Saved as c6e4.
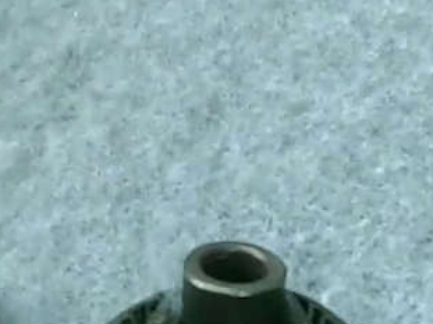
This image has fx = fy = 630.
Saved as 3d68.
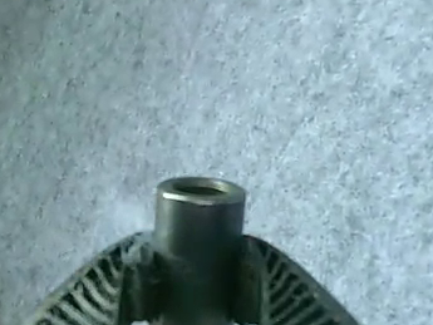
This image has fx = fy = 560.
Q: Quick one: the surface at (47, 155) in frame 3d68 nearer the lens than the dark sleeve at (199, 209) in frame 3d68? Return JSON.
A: {"answer": false}
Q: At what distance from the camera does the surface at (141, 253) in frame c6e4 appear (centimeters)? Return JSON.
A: {"answer_cm": 16.9}
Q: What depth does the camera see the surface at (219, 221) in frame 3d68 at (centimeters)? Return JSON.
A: {"answer_cm": 10.9}
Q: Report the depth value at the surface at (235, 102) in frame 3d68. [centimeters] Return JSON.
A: {"answer_cm": 22.7}
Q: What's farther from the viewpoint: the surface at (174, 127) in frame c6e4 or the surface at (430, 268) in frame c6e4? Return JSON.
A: {"answer": "surface at (174, 127) in frame c6e4"}
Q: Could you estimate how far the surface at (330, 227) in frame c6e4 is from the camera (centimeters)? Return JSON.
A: {"answer_cm": 15.4}
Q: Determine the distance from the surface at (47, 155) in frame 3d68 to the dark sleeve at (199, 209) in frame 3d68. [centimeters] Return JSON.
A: {"answer_cm": 20.7}
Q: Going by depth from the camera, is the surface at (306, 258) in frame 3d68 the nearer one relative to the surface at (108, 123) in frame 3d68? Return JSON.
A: {"answer": true}
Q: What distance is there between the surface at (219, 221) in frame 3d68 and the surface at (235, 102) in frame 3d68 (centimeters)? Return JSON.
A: {"answer_cm": 12.3}
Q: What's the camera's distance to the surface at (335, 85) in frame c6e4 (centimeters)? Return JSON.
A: {"answer_cm": 16.6}
